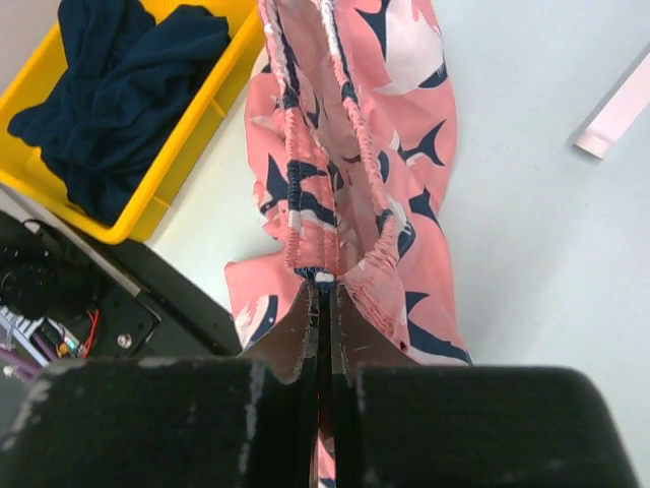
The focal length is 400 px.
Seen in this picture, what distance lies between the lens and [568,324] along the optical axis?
353 millimetres

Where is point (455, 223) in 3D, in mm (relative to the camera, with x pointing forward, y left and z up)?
(394, -125, 23)

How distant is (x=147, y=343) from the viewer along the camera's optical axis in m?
0.41

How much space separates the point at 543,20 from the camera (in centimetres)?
43.9

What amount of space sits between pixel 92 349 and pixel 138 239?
0.406 feet

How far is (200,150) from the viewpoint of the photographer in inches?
18.02

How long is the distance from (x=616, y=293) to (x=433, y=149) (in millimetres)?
211

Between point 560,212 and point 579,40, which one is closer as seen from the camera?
point 560,212

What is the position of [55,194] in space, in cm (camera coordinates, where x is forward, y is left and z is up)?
(46.5, 32.4, 6.1)

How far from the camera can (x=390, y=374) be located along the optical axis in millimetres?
34

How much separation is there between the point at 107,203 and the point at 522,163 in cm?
43.3

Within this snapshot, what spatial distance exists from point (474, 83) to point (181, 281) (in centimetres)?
38.7

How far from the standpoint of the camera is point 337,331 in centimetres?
9.6

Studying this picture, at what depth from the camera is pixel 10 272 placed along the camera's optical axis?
0.32 meters

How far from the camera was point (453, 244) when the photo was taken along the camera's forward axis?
388 millimetres

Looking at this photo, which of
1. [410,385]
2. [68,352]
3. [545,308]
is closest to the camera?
[410,385]

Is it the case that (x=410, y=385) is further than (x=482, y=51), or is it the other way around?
(x=482, y=51)
